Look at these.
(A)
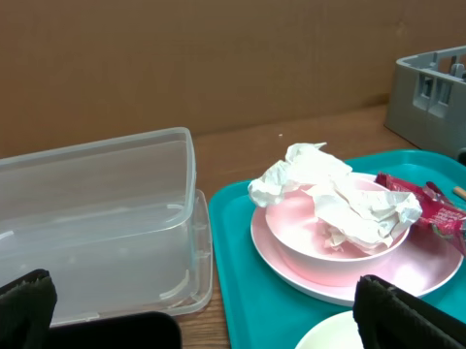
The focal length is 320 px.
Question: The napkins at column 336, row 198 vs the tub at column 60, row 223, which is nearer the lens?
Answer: The napkins are in front.

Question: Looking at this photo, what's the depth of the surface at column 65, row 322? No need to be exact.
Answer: 11 inches.

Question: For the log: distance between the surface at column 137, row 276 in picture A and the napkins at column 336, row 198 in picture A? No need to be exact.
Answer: approx 7 inches

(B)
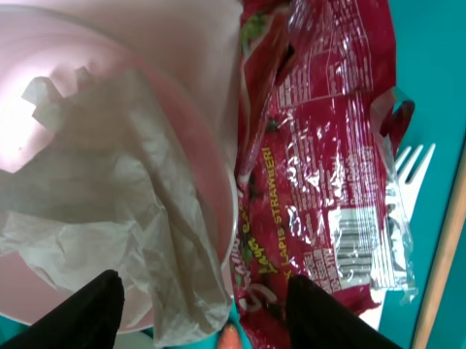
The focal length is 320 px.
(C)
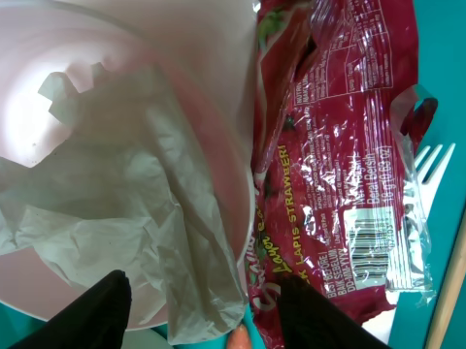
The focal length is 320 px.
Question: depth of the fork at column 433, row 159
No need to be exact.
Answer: Looks like 6 inches.

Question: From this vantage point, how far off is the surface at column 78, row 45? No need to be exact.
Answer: Approximately 4 inches.

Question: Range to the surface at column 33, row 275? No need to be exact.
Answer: That's 5 inches.

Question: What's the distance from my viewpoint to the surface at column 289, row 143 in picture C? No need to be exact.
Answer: Approximately 5 inches.

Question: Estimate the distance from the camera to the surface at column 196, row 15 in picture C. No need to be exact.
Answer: Close to 5 inches.

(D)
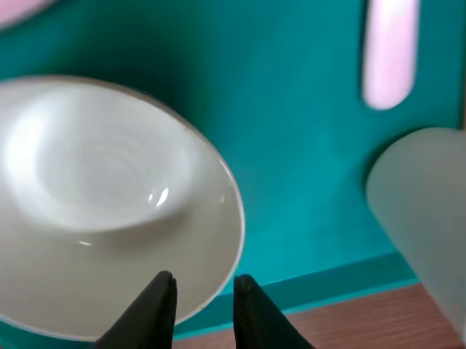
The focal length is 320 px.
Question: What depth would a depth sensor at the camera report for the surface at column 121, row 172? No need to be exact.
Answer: Estimated at 6 inches.

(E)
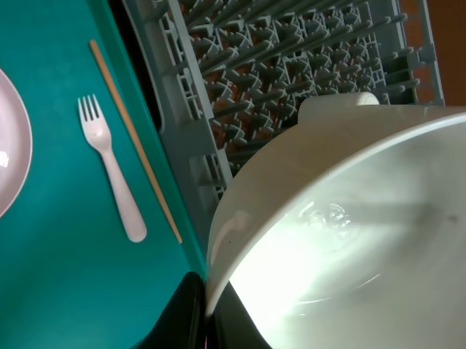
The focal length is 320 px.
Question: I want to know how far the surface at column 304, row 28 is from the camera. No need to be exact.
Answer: Estimated at 19 inches.

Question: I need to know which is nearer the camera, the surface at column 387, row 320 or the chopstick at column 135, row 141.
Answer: The surface at column 387, row 320 is the nearer one.

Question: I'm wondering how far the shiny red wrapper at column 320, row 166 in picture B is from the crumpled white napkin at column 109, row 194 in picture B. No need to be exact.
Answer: approx 3 inches

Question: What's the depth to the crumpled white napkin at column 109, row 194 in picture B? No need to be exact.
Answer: Roughly 4 inches.

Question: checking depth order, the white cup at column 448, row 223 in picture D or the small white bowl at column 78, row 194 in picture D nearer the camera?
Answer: It's the white cup.

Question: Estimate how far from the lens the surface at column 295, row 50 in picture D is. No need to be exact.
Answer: Roughly 5 inches.

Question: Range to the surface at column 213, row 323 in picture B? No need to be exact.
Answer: I'd say 4 inches.

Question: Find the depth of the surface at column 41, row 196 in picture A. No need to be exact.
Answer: The surface at column 41, row 196 in picture A sits about 16 inches away.

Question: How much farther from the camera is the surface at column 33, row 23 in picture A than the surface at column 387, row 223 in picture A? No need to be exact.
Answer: by 9 inches

